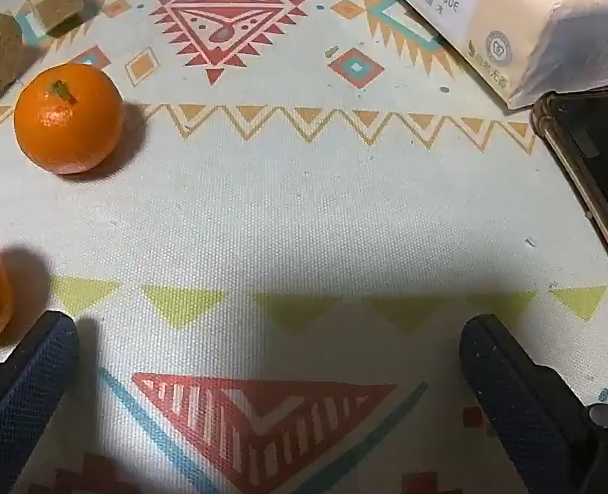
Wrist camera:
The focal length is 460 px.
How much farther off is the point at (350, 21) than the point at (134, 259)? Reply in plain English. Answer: Taking the point at (134, 259) as the reference, the point at (350, 21) is farther away by 61 millimeters.
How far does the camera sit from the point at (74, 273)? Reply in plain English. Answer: The range from the camera to the point at (74, 273) is 120 millimeters.
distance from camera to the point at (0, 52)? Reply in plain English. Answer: Looking through the camera, the point at (0, 52) is about 141 millimeters away.
